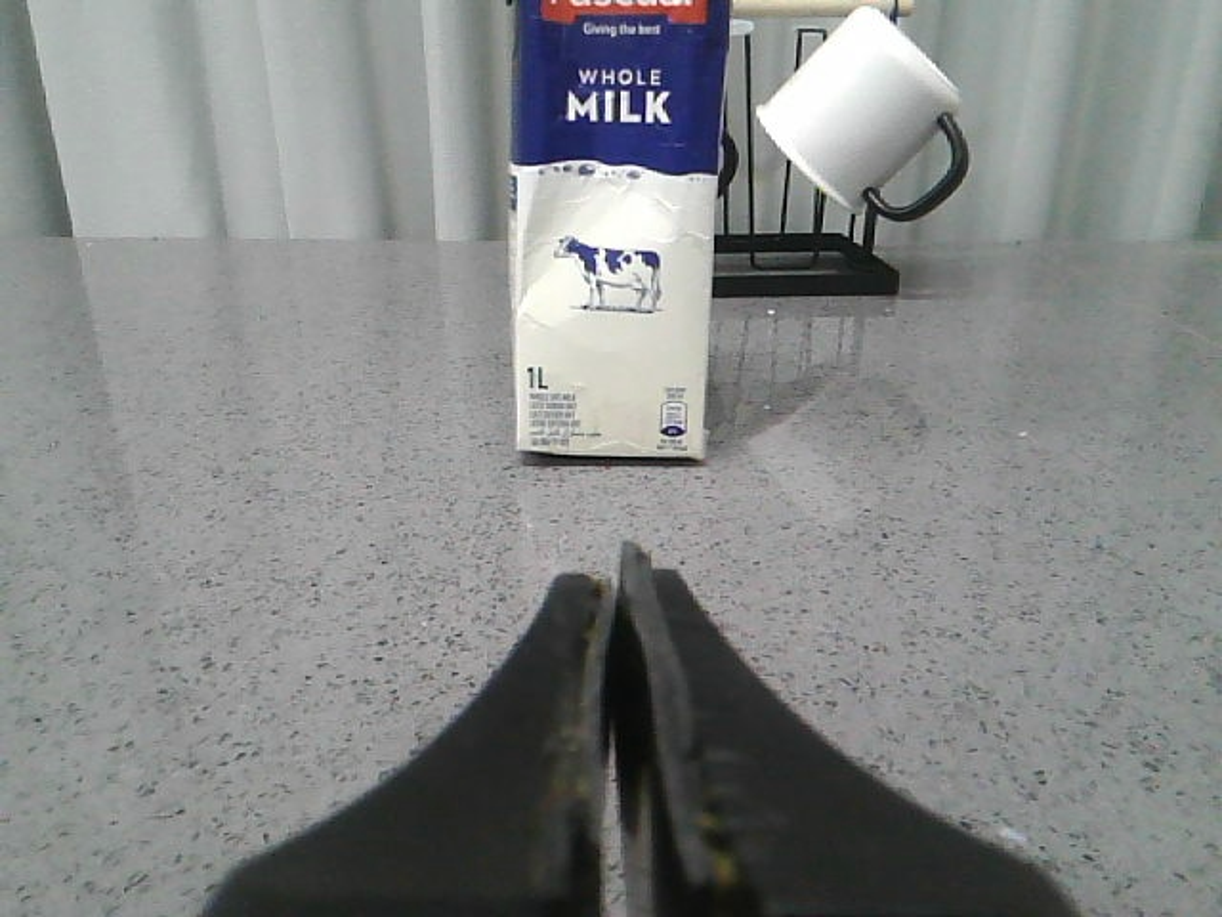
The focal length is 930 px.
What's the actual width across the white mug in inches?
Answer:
4.4 inches
